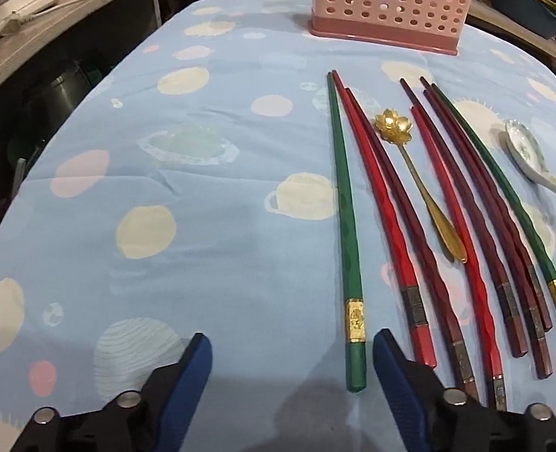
- Tell me how far into the scene pixel (x=388, y=68) sits, measured from the camera.
- It's roughly 26.1 cm from the lens.
- Give me the range from the camera to pixel (x=328, y=327).
- It's about 12.9 cm away.
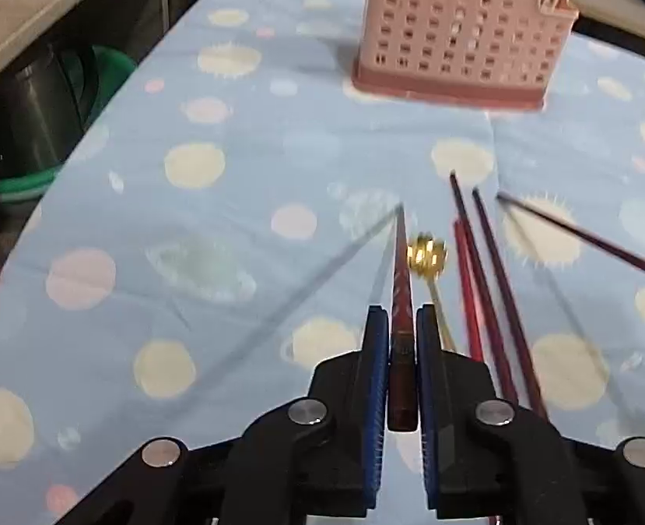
- Tell me how far into the scene pixel (x=636, y=96) sits, measured from the camera.
- It's roughly 45.3 cm from the lens.
- Give me the range from the camera to pixel (x=313, y=96).
- It's about 39.4 cm away.
